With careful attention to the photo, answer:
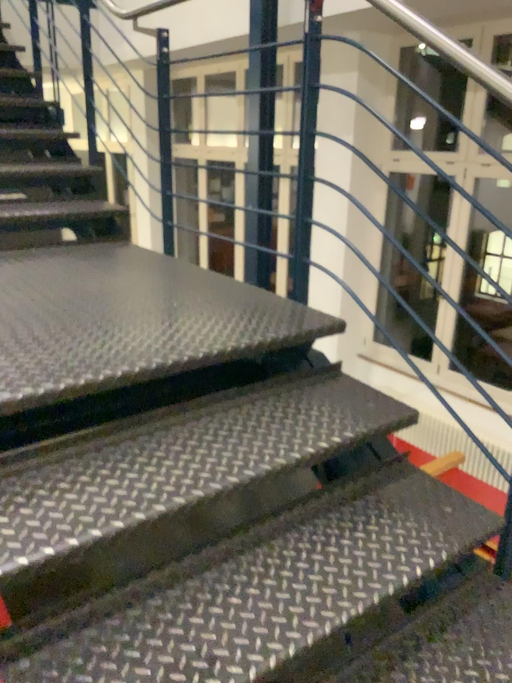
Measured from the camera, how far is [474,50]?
169 inches

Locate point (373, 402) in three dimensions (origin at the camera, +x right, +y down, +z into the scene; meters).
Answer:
(0.33, 0.19, 1.61)

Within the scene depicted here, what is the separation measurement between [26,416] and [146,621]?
0.66m

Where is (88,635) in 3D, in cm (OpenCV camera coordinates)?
(-30, 55, 105)

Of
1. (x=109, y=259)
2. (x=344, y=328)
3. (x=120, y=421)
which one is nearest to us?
(x=120, y=421)

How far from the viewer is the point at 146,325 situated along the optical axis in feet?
5.42

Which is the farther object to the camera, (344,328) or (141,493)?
(344,328)

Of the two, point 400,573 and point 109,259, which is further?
point 109,259

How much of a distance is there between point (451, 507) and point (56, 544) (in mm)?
949

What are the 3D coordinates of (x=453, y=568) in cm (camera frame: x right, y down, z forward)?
(51, 60, 147)

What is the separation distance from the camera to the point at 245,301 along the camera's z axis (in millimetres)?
1897

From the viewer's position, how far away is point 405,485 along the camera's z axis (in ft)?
5.07

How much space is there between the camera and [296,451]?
4.54 ft

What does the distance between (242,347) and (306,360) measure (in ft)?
1.04

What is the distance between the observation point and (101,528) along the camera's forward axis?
42.8 inches

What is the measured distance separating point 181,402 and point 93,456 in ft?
1.23

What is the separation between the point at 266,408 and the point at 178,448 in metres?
0.32

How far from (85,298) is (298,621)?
1247 millimetres

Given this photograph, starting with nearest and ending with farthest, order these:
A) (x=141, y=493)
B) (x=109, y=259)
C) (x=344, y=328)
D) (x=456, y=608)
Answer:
(x=141, y=493) < (x=456, y=608) < (x=344, y=328) < (x=109, y=259)

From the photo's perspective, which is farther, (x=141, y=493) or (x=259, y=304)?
(x=259, y=304)

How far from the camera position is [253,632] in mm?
1062

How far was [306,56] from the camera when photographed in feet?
5.91

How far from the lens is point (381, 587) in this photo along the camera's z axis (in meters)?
1.19
